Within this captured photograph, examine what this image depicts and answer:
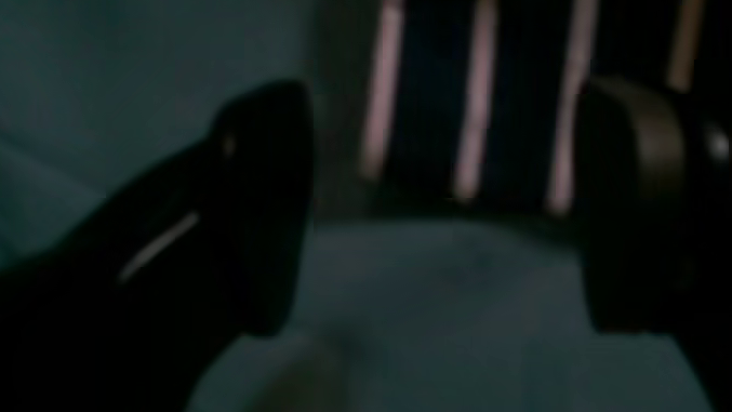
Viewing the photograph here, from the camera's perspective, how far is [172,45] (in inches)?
8.06

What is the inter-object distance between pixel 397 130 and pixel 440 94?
0.055 feet

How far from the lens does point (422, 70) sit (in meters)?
0.176

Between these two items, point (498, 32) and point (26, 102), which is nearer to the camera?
point (498, 32)

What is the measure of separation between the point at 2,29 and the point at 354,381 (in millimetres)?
172

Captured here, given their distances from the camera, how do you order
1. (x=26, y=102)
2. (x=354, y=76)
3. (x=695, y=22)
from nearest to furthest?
(x=695, y=22)
(x=354, y=76)
(x=26, y=102)

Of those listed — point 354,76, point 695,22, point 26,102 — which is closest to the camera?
point 695,22

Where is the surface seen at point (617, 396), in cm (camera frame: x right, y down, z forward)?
(7.2, 5.5, 16.2)

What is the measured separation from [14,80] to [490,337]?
184mm

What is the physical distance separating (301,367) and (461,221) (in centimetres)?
6.7

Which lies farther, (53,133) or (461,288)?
(53,133)

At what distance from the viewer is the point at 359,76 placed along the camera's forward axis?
0.186 m

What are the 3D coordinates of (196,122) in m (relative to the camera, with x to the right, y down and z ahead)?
(-0.054, -0.027, 0.202)

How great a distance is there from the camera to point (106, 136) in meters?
0.211

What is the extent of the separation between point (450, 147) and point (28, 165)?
14.5cm

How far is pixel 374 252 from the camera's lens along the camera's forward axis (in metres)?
0.184

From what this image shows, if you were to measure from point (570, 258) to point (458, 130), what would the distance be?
50mm

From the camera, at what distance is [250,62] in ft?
0.645

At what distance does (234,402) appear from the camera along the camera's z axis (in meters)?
0.196

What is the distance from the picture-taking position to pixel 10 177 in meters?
0.221

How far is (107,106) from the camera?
0.211m

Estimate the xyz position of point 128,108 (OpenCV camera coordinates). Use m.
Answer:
(-0.077, -0.033, 0.209)
